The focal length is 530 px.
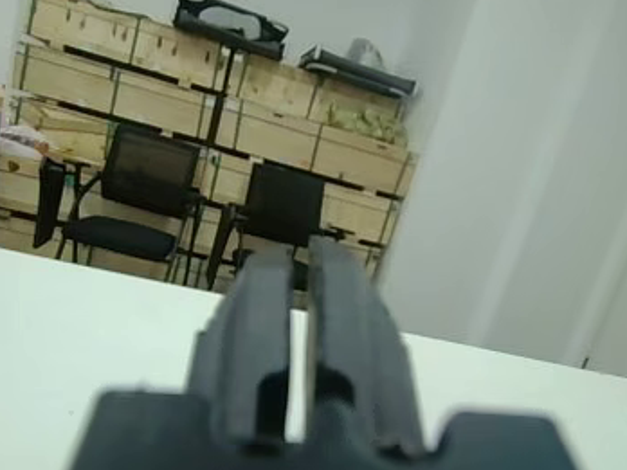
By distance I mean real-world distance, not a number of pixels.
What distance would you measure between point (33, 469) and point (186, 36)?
292.7cm

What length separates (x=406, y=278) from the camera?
8.918 ft

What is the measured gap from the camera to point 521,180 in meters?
2.655

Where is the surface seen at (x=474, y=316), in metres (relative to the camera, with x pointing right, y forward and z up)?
(0.818, 2.692, -0.413)

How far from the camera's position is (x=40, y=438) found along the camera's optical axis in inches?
11.26

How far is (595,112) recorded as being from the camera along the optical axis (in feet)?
8.477

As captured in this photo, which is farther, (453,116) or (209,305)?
(453,116)

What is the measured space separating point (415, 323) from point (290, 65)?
1520 mm

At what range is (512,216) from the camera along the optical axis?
2666 millimetres

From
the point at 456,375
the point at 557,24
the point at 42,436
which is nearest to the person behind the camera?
the point at 42,436

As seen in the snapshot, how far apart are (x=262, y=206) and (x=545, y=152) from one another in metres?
1.374

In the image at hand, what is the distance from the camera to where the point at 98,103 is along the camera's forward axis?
2873 millimetres

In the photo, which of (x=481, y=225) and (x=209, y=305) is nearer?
(x=209, y=305)

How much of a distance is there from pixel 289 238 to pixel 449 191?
32.52 inches

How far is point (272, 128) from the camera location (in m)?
2.940

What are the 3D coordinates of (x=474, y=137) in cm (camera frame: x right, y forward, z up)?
(76.4, 263.0, 45.5)

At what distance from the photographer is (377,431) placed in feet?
0.211

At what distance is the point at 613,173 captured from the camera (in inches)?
102.42

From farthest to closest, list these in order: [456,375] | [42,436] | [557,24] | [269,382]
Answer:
[557,24]
[456,375]
[42,436]
[269,382]

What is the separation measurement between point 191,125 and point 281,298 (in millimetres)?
2975

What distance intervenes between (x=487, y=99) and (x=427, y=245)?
72.8cm

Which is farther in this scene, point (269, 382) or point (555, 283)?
point (555, 283)

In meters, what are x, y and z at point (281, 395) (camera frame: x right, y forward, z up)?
(-0.004, 0.073, -0.023)
